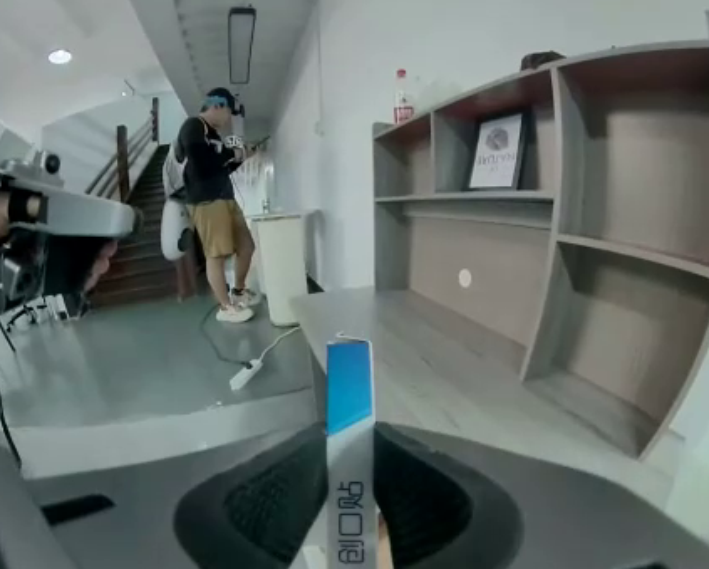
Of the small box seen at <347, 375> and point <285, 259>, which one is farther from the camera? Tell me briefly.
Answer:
Point <285, 259> is the farther one.
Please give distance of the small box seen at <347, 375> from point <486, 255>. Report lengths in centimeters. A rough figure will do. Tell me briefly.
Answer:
approx 62 cm
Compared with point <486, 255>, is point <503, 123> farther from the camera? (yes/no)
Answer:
No
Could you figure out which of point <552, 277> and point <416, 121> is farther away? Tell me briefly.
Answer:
Point <416, 121> is more distant.
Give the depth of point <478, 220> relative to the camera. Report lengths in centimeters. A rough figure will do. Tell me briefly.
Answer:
I'd estimate 61 cm.
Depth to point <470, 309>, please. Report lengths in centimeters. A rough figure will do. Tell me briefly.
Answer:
Around 68 cm.
